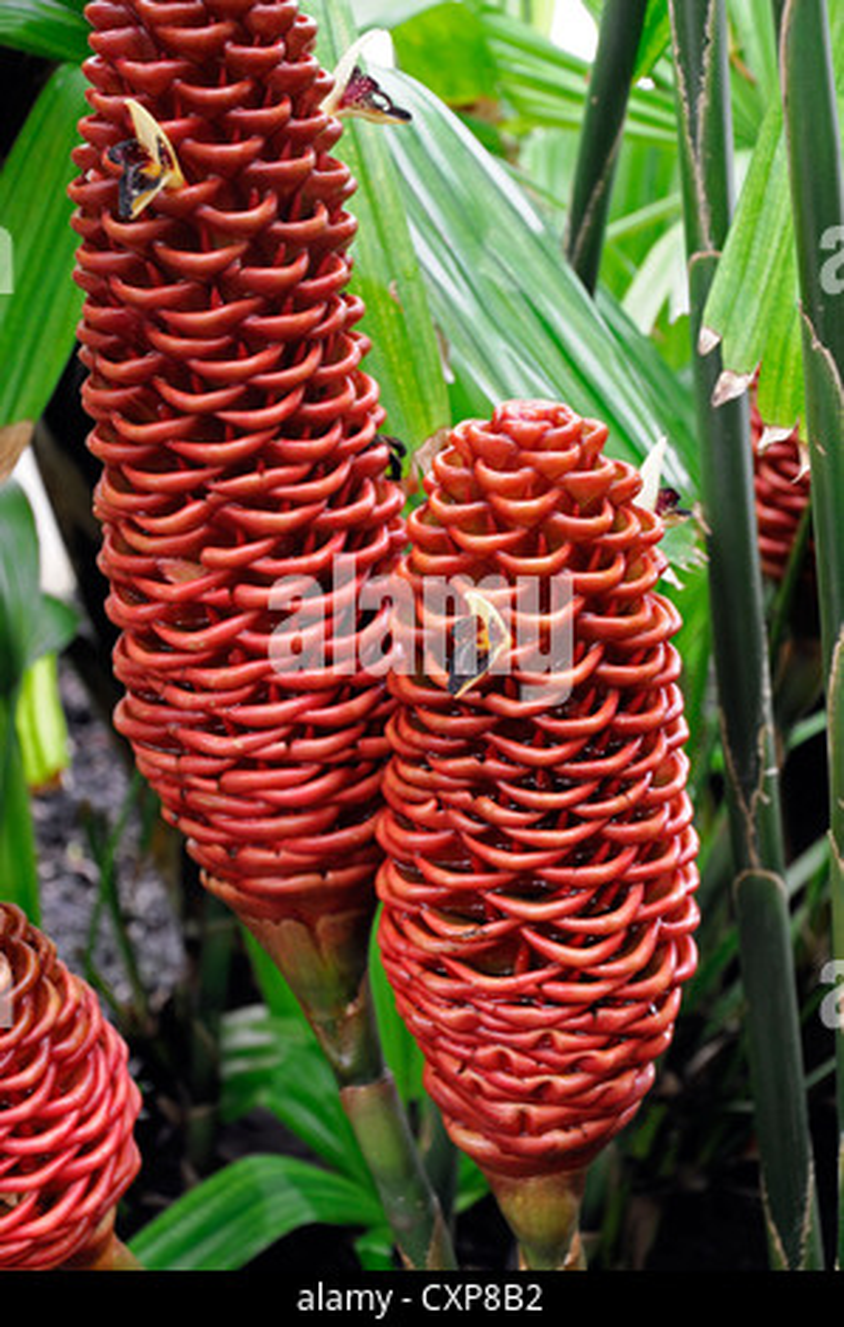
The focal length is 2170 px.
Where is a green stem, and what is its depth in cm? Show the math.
Pixel: (359, 1068)
Edges: (303, 919), (436, 1269)
Size in pixels = √((436 - 303)² + (1269 - 919)²) = 374 px
Actual size ≈ 9.6 cm
Distance from the camera = focal length · actual size / size in pixels = 2170 · 9.6 / 374 = 55.7 cm
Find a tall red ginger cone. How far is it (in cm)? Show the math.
Pixel: (540, 808)
Edges: (532, 402), (540, 1257)
Size in pixels = √((540 - 532)² + (1257 - 402)²) = 855 px
Actual size ≈ 18.3 cm
Distance from the camera = focal length · actual size / size in pixels = 2170 · 18.3 / 855 = 46.4 cm
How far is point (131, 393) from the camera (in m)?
0.469
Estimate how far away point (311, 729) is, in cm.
48.6
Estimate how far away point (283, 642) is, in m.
0.474
